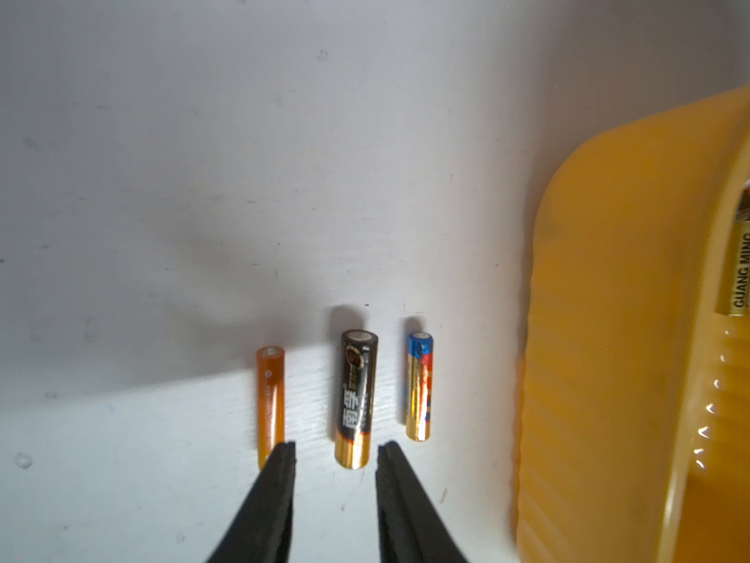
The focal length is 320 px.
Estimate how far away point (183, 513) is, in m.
0.120
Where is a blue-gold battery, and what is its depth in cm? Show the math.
Position in the image: (419, 338)
Opposite edges: (418, 440), (421, 331)
Size in pixels = √((421 - 418)² + (440 - 331)²) = 109 px
True size ≈ 4.4 cm
Depth = focal length × true size / size in pixels = 320 × 4.4 / 109 = 12.9 cm
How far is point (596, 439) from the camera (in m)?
0.112
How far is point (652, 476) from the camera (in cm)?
9.4
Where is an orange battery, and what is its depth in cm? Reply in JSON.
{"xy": [269, 356], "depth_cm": 11.0}
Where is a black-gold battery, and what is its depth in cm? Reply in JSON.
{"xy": [357, 341], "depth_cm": 11.5}
